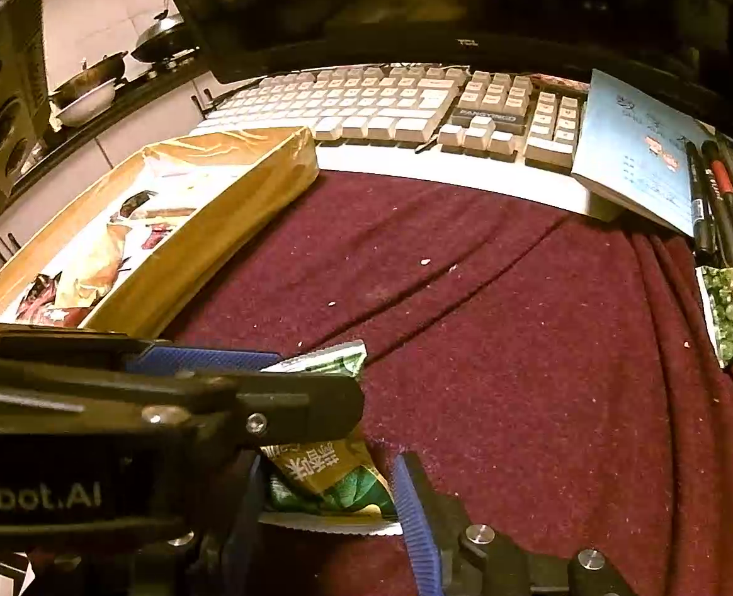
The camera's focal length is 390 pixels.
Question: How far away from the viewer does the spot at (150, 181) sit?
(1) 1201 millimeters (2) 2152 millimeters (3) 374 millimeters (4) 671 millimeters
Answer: 3

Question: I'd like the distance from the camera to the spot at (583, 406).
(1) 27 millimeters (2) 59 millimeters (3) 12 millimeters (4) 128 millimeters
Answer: 4

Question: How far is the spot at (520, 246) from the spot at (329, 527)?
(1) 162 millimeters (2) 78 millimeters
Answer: 1

